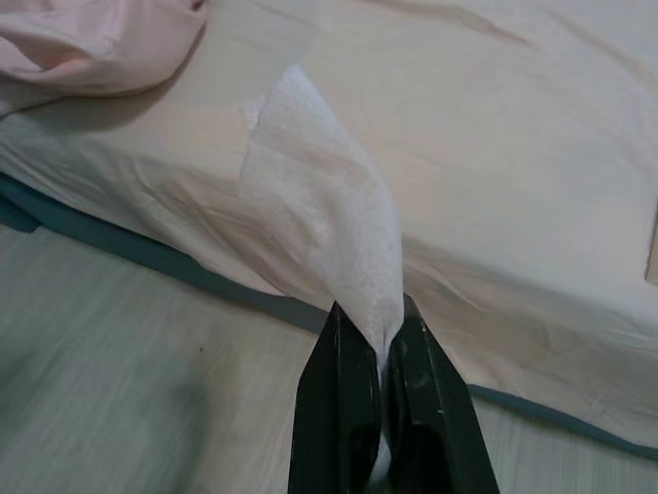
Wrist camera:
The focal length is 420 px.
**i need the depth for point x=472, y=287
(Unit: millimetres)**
The estimated depth of point x=472, y=287 from the camera is 428 mm.

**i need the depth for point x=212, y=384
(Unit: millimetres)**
The estimated depth of point x=212, y=384 from the camera is 785 mm.

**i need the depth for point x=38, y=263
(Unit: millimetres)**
The estimated depth of point x=38, y=263 from the camera is 887 mm.

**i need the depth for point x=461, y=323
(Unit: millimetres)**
The estimated depth of point x=461, y=323 from the camera is 475 mm.

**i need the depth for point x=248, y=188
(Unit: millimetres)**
The estimated depth of point x=248, y=188 from the camera is 90 mm.

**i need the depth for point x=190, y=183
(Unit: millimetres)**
The estimated depth of point x=190, y=183 from the camera is 470 mm.

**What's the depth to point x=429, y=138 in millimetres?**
Along the camera's viewing axis, point x=429, y=138 is 469 mm out.

